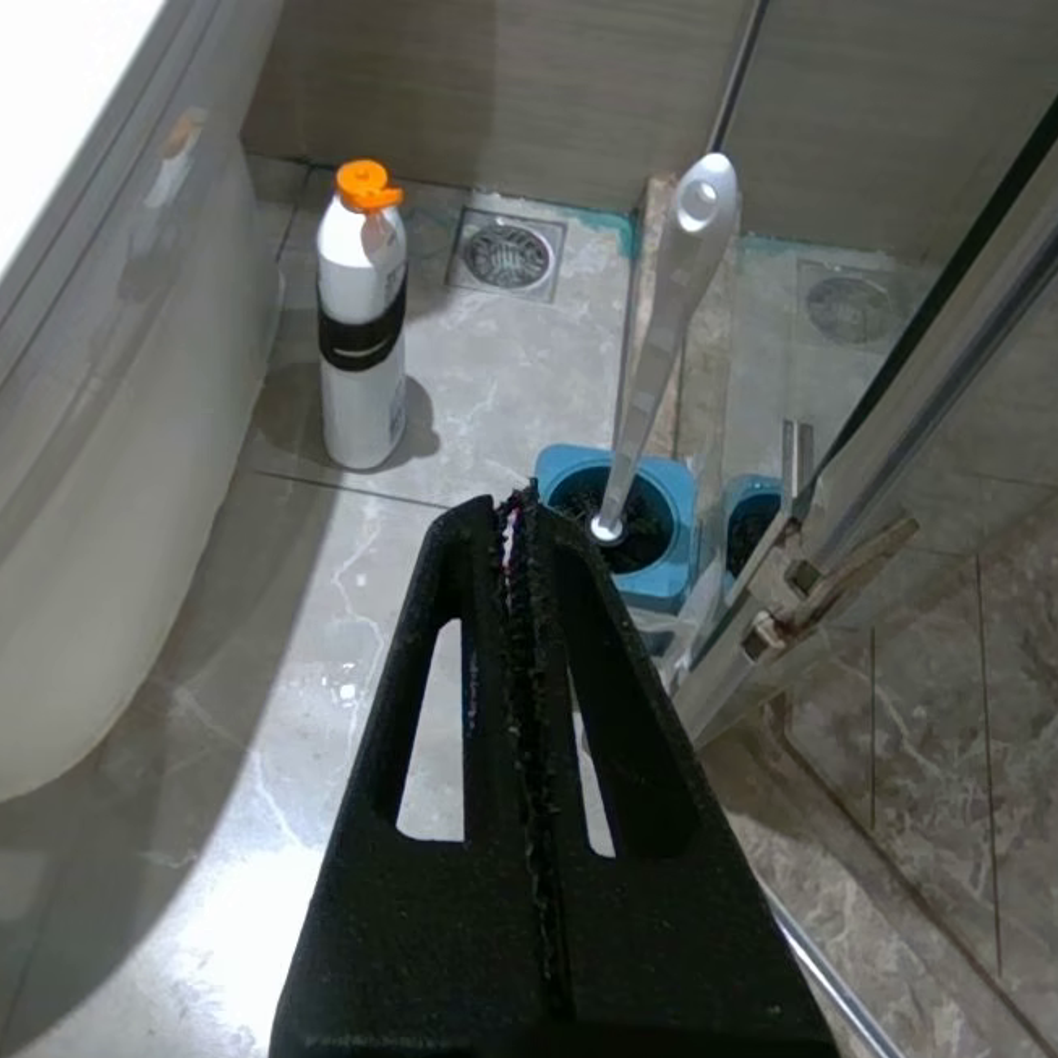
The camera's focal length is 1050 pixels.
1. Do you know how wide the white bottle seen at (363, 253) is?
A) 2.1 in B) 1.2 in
A
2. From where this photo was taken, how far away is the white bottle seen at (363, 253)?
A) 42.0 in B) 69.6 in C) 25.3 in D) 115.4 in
C
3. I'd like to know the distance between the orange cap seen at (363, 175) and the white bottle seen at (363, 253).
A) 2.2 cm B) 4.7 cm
B
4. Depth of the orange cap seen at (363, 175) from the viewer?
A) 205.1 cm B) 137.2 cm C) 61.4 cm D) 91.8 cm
C
